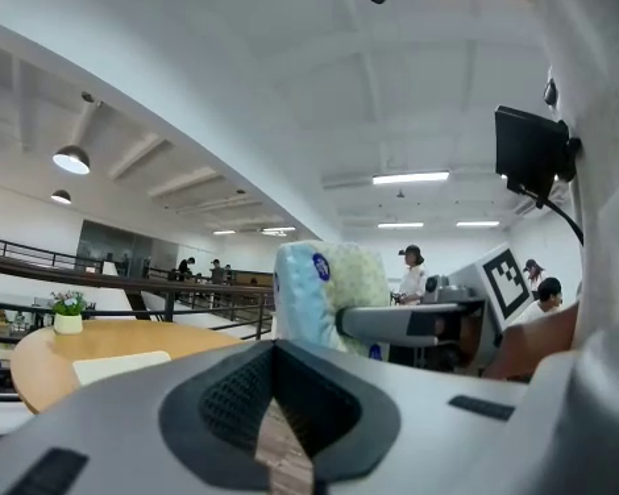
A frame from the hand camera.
Query: Given 6 meters, is pixel (390,134) nearer the camera than that?
Options: No | Yes
Result: Yes
Query: Going by depth from the camera, is pixel (162,140) the nearer one relative to pixel (271,196)?
Options: No | Yes
Result: No
Query: what is distance of pixel (221,195) to the camera
Options: 4.81 meters | 7.55 meters
Result: 4.81 meters
Query: Measure the straight-line distance from pixel (221,195) to pixel (390,134).
Options: 4.11 meters | 40.49 meters | 8.82 meters | 18.89 meters
Result: 4.11 meters
